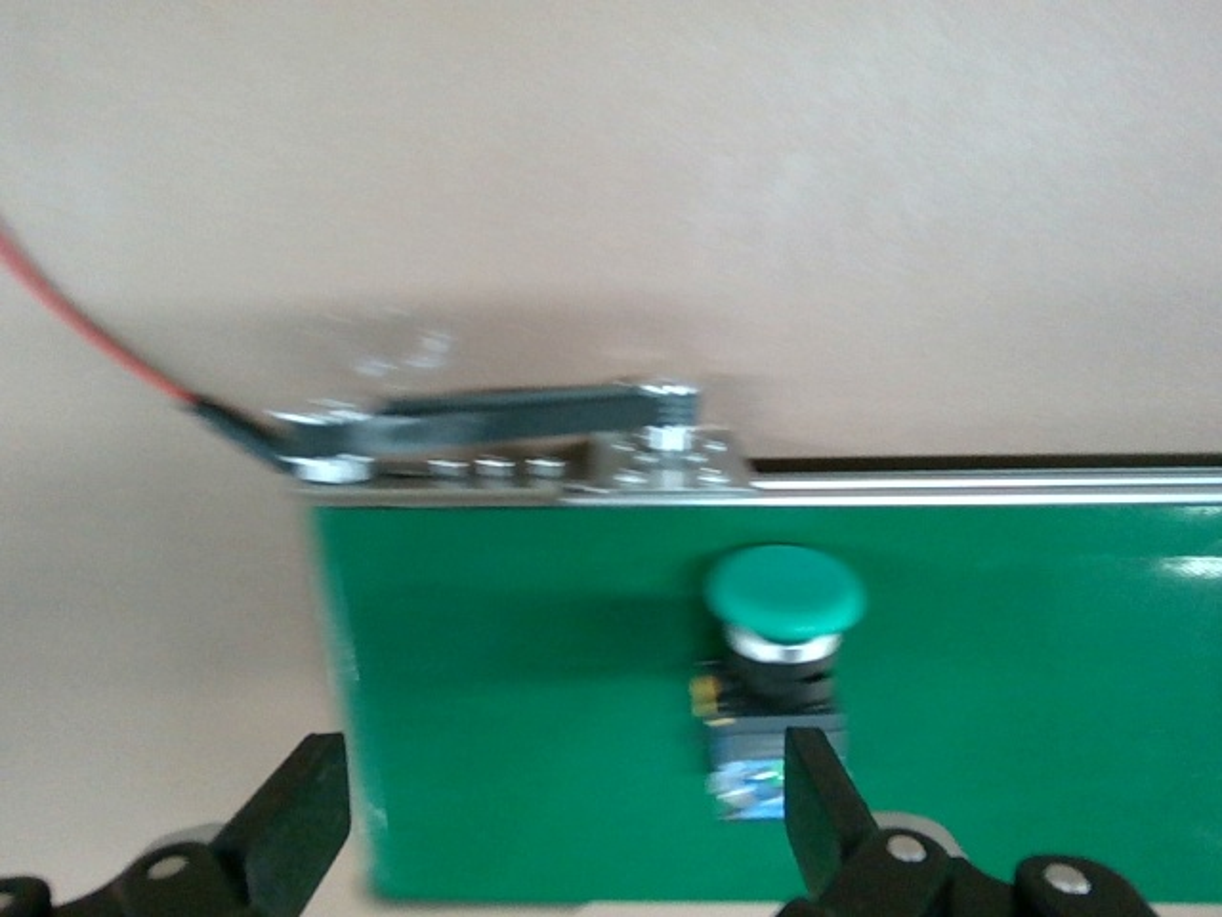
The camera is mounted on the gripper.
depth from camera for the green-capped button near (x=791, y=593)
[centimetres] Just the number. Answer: 20.9
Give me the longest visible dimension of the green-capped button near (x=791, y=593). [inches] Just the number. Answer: 1.8
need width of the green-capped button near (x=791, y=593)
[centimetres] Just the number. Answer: 2.8
